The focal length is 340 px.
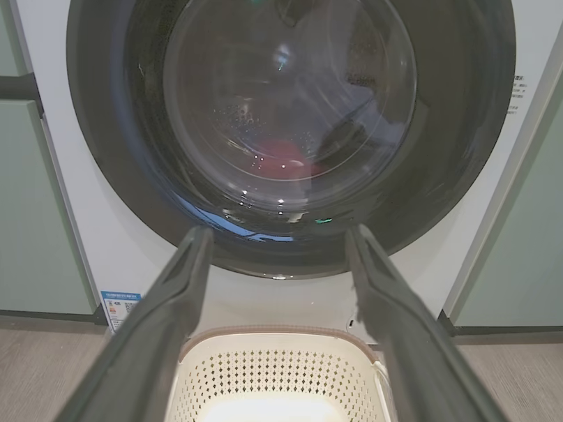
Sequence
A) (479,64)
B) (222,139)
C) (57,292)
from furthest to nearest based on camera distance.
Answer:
(57,292), (222,139), (479,64)

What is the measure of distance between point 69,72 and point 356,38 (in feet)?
1.021

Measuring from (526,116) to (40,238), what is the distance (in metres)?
0.701

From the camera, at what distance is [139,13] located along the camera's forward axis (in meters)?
0.333

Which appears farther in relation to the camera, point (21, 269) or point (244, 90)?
point (21, 269)

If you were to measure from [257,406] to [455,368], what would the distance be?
1.972 ft

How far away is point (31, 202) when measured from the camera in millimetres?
486

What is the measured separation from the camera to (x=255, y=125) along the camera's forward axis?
44.8cm

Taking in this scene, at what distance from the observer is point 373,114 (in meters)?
0.424

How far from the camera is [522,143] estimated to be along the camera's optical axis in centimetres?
43.9

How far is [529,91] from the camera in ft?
1.272

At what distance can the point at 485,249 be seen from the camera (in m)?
0.543

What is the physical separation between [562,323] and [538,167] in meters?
0.399

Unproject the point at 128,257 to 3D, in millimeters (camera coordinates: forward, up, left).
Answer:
(538, -72, 237)

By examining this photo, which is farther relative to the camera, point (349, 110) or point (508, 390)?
point (508, 390)

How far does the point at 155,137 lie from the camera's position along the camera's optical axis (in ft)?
1.379

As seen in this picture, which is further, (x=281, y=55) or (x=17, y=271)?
(x=17, y=271)

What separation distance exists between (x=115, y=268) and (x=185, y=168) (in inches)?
8.82

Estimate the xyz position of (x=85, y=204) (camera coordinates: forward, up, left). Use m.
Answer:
(0.483, 0.009, 0.276)

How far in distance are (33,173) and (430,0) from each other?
528 mm

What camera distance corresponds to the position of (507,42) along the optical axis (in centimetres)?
33.3

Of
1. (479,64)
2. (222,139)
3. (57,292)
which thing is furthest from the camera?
(57,292)

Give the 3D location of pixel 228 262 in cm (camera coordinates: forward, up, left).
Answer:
(49.5, -7.4, 7.6)
